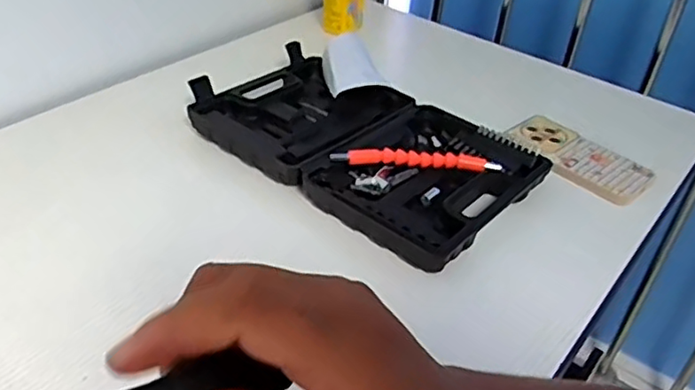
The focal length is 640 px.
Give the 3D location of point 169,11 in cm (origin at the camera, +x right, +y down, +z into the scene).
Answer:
(-37.6, -38.7, 135.1)

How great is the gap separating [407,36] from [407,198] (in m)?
0.565

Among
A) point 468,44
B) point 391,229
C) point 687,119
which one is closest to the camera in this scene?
point 391,229

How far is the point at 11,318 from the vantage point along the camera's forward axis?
0.485 m

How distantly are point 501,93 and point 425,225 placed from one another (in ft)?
1.767

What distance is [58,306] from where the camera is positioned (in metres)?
0.499

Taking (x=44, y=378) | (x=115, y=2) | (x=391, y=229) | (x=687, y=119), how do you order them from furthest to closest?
(x=115, y=2) → (x=687, y=119) → (x=391, y=229) → (x=44, y=378)

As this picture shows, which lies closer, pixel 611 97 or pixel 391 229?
pixel 391 229

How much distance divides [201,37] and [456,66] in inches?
23.43

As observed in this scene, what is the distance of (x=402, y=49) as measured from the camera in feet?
3.696

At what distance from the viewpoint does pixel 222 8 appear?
52.59 inches

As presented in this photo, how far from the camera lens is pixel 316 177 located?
61.5cm

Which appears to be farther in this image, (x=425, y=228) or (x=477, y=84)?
(x=477, y=84)

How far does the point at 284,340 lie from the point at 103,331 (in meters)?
0.344

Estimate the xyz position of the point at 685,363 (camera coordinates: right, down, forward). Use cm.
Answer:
(66.6, 33.2, 125.7)

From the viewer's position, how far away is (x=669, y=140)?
94.0 cm

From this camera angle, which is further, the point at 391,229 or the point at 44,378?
the point at 391,229

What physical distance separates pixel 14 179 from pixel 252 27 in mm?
834

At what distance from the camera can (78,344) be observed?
46.4 centimetres

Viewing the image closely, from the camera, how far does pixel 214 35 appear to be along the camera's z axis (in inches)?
54.37

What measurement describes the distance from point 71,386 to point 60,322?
0.209ft

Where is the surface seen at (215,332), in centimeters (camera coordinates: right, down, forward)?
(-3.5, 3.7, 17.2)

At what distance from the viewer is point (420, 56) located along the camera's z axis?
1112 mm
